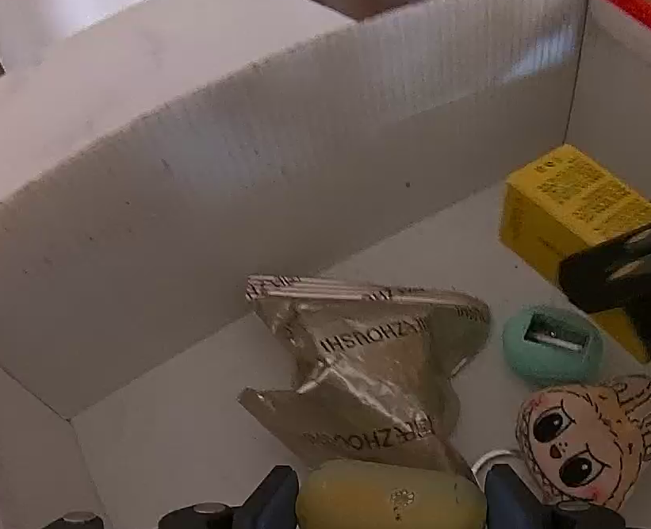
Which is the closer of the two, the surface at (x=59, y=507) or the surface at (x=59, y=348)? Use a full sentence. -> Comparing how far the surface at (x=59, y=507) and the surface at (x=59, y=348) are from the camera, the nearer is the surface at (x=59, y=507).
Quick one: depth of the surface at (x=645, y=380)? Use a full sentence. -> Along the camera's viewing axis, the surface at (x=645, y=380) is 18.4 centimeters out.
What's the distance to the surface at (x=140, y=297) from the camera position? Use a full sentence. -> From the viewpoint of this photo, the surface at (x=140, y=297) is 21.9 centimeters away.
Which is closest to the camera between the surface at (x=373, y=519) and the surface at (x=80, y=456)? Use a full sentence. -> For the surface at (x=373, y=519) versus the surface at (x=80, y=456), closer to the camera is the surface at (x=373, y=519).
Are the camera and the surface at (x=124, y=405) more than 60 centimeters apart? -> No
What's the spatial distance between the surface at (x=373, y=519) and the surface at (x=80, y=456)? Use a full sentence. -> From the surface at (x=373, y=519) to the surface at (x=80, y=456) it is 14.6 centimeters.
